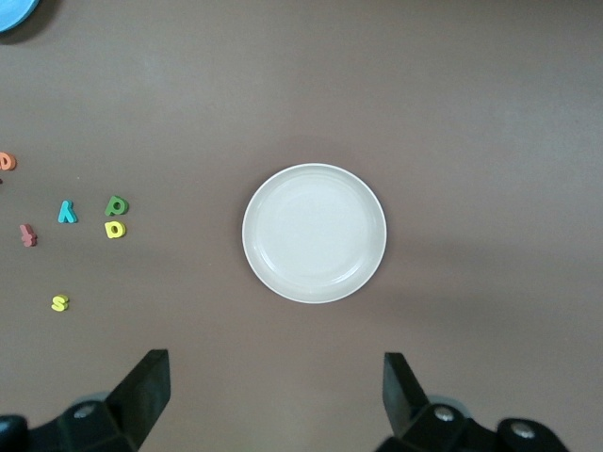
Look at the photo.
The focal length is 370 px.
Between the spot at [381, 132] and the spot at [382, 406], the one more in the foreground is the spot at [381, 132].
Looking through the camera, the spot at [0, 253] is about 21.9in away.
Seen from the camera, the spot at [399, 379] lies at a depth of 4.9in.
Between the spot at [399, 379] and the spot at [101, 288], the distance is 22.1in.
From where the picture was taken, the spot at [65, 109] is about 19.9in away.
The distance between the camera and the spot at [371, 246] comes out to 20.2in.
